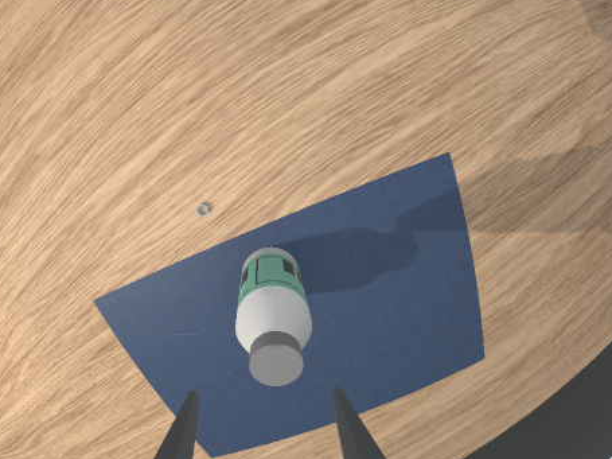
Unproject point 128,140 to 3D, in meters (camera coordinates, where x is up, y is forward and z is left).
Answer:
(0.075, 0.261, 0.143)

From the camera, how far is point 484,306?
1.140 feet

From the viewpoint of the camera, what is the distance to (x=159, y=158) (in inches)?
10.58

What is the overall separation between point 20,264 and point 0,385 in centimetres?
20.3

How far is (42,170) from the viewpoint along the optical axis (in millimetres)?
255

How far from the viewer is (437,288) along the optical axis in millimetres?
333

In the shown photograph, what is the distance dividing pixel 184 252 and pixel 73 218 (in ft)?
0.360

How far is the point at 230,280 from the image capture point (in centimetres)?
30.5

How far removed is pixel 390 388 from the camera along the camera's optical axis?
1.191 feet

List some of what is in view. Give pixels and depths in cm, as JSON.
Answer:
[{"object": "bottle", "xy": [273, 316], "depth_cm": 20.3}]

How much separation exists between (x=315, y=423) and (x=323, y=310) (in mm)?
152

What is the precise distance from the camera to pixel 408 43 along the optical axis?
0.266 metres

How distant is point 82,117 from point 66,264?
0.137 m

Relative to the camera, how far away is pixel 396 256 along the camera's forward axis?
317mm

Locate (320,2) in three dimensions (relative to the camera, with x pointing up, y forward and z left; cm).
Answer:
(18.3, 24.9, -1.5)
